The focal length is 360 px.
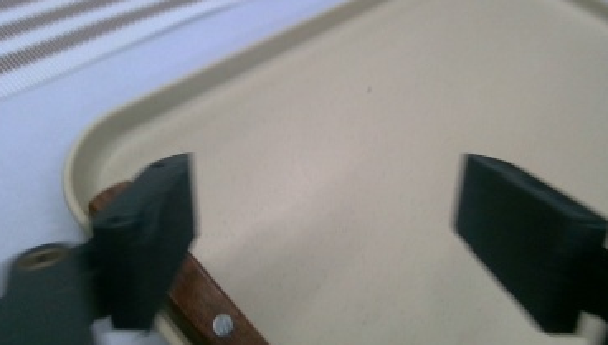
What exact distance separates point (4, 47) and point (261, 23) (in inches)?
5.16

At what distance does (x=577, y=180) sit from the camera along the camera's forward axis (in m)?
0.188

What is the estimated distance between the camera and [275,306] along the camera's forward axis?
4.83 inches

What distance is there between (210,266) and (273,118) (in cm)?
7.5

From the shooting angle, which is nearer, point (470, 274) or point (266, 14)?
point (470, 274)

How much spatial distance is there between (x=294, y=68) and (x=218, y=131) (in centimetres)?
5.9

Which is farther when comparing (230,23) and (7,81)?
(230,23)

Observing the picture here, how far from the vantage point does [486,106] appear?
0.206 meters

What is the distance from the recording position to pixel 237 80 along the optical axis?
174mm

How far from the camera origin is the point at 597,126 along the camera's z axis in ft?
0.710

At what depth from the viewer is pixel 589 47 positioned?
0.868ft

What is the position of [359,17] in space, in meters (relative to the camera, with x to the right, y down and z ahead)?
(0.035, -0.098, 0.228)

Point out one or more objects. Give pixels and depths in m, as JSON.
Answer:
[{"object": "brown wooden handle", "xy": [212, 311], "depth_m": 0.105}]

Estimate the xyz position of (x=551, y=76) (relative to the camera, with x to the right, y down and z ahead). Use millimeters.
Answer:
(159, -62, 235)

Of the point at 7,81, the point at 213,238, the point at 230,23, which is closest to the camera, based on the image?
the point at 213,238

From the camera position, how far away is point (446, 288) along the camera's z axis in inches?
5.47

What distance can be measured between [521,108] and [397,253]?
0.131 meters

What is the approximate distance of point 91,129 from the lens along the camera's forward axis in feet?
0.427
